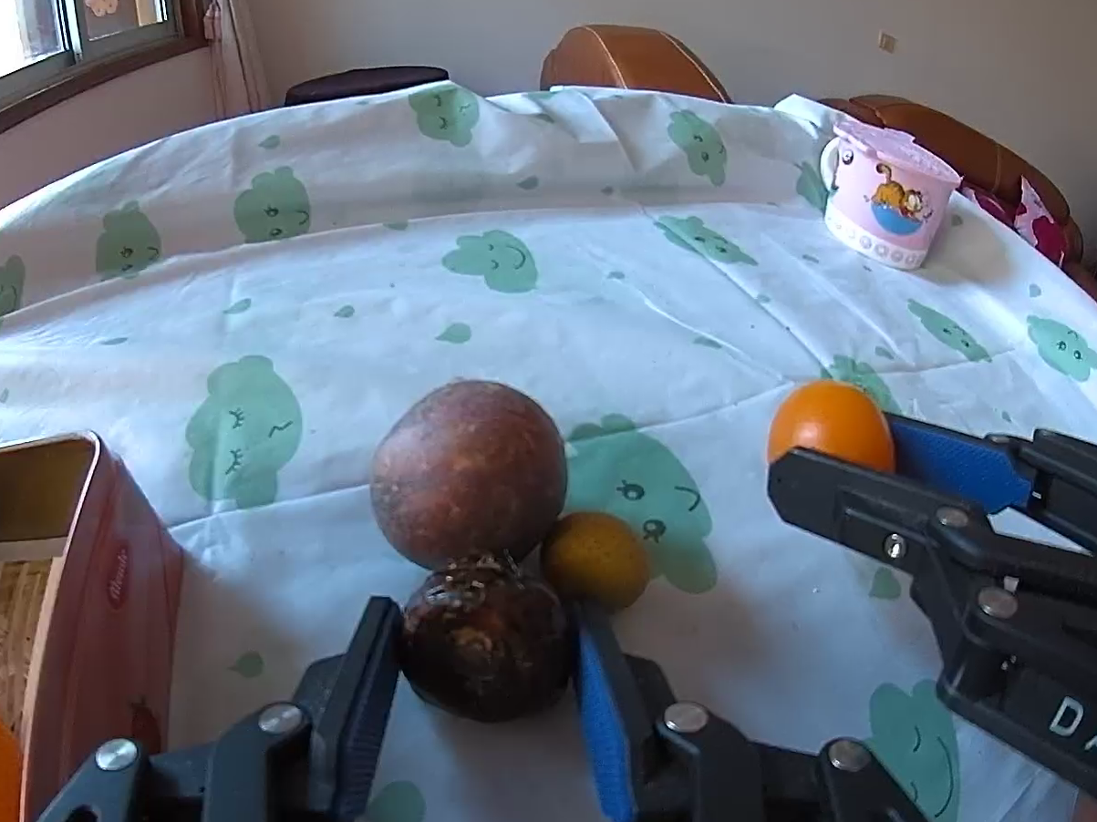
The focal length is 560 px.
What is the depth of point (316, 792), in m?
0.066
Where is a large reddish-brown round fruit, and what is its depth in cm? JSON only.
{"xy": [467, 474], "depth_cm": 11.3}
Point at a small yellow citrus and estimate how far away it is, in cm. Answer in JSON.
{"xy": [595, 559], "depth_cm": 12.4}
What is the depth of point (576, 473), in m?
0.166
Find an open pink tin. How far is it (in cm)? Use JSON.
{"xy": [71, 488], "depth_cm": 12.7}
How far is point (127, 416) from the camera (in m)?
0.182
